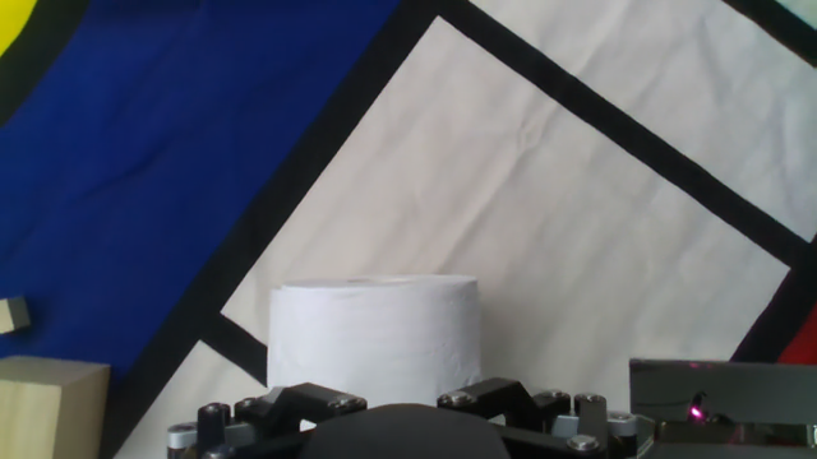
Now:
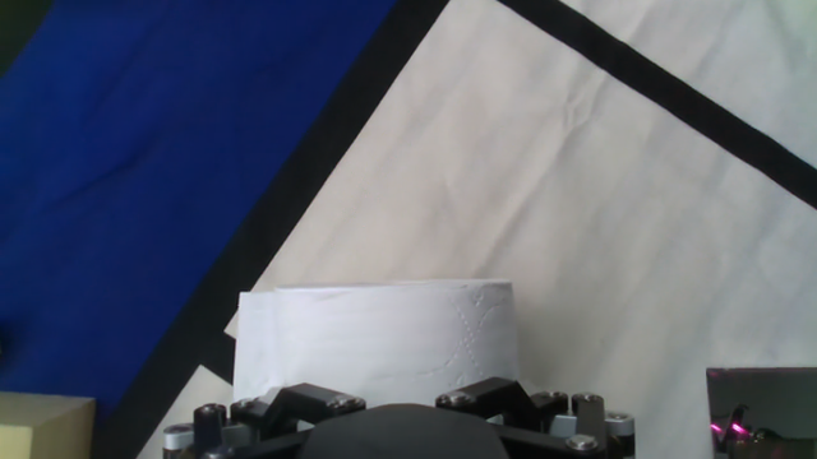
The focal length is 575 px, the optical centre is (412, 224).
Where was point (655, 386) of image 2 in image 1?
[585, 372]
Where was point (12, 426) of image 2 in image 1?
[42, 384]
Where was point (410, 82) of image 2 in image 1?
[387, 103]
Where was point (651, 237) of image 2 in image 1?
[588, 245]
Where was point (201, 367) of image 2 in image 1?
[200, 342]
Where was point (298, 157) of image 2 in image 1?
[288, 165]
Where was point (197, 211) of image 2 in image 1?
[200, 208]
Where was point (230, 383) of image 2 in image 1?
[225, 356]
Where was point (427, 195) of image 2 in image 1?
[397, 202]
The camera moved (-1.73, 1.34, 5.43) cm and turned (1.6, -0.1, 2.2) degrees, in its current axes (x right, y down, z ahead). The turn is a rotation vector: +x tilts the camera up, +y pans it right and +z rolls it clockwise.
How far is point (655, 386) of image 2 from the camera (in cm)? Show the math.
Same point in image 1: (585, 372)
Lens distortion: small
Corrected for the turn = (585, 372) rotated by (-1.6, 0.1, -2.2) degrees = (593, 382)
Parallax in x = 593 − 655 = -62 px
Pixels from centre = 593 − 412 = 181 px
Depth = (focal length × move right − pixels from centre × move ahead) / parallax = (575 × (-1.73) − 181 × 5.43) / (-62) = (-994.75 − 982.83) / (-62) = -1977.58 / (-62) = 31.9 cm
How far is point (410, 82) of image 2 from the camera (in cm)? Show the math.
Same point in image 1: (387, 103)
Lens distortion: small
Corrected for the turn = (387, 103) rotated by (-1.6, 0.1, -2.2) degrees = (384, 121)
Parallax in y = 121 − 82 = 39 px
Pixels from centre = 121 − 224 = -103 px
Depth = (focal length × move down − pixels from centre × move ahead) / parallax = (575 × 1.34 − (-103) × 5.43) / 39 = (770.5 − (-559.29)) / 39 = 1329.79 / 39 = 34.1 cm
